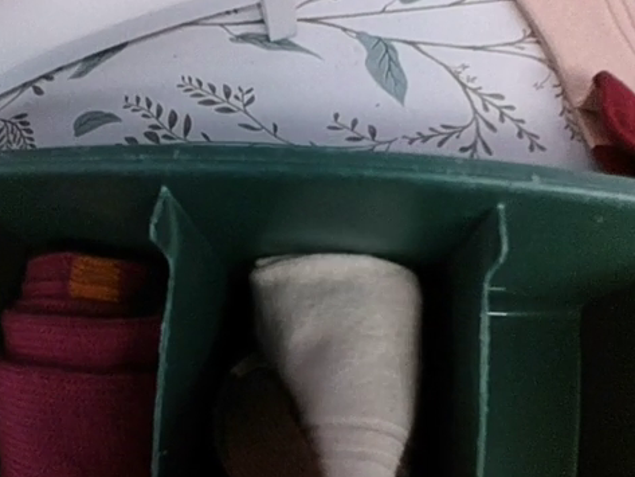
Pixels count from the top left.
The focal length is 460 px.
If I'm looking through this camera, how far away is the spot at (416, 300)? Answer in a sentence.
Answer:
Measured from the camera, the spot at (416, 300) is 0.102 m away.
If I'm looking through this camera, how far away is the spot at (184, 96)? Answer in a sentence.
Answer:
Measured from the camera, the spot at (184, 96) is 0.177 m away.
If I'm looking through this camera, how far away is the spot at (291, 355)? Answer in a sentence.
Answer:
Measured from the camera, the spot at (291, 355) is 0.095 m away.
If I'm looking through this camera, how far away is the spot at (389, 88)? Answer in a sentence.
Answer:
Measured from the camera, the spot at (389, 88) is 0.174 m away.
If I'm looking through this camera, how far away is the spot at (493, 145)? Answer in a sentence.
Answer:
Measured from the camera, the spot at (493, 145) is 0.166 m away.
